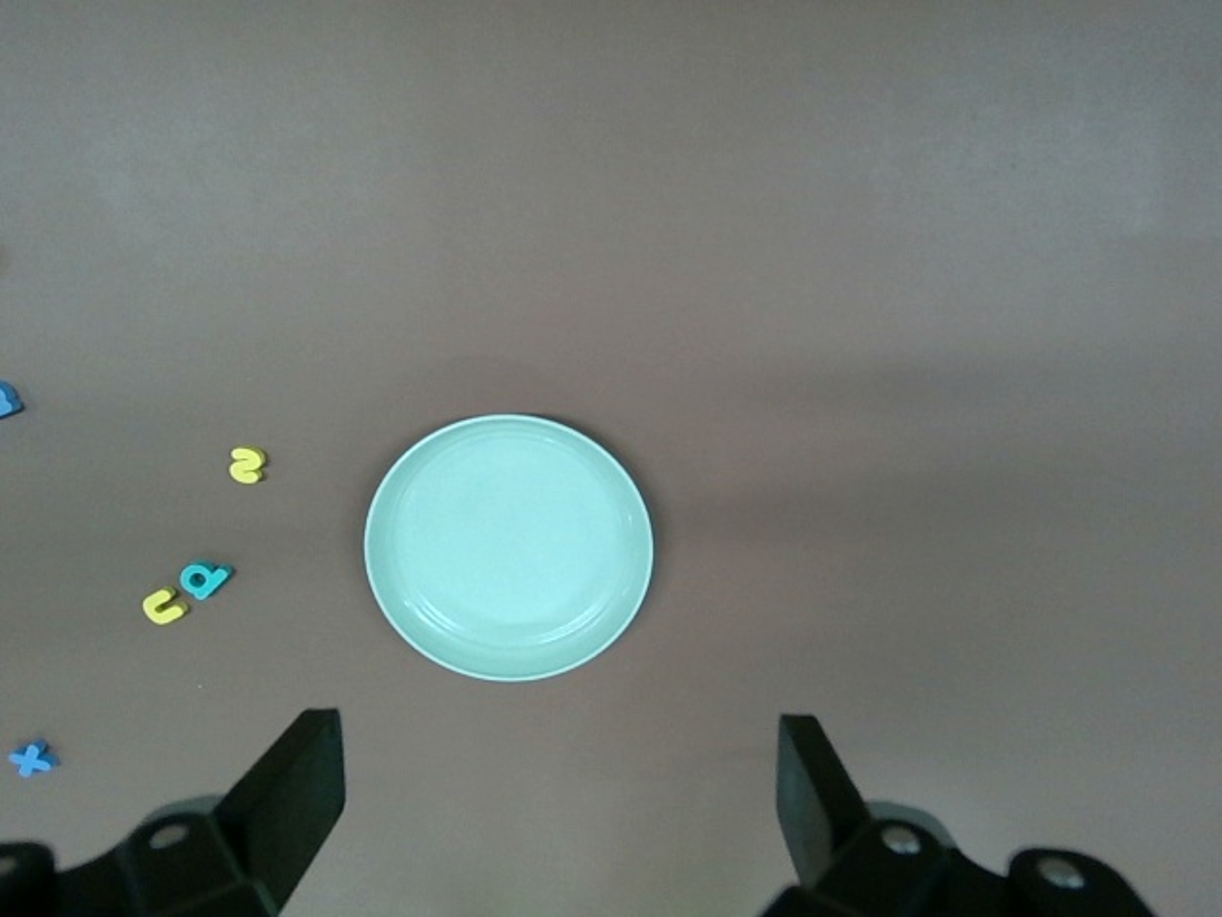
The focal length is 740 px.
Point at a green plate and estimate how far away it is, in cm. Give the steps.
Position in the image: (506, 547)
Endpoints: (363, 548), (653, 548)
Apparent size = 653 - 363 = 290 px
Real size ≈ 19.9 cm
Distance from the camera = focal length * real size / apparent size = 740 * 19.9 / 290 = 50.8 cm
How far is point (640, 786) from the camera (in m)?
0.598
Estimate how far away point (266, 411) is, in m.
0.500
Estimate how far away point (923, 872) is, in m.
0.098
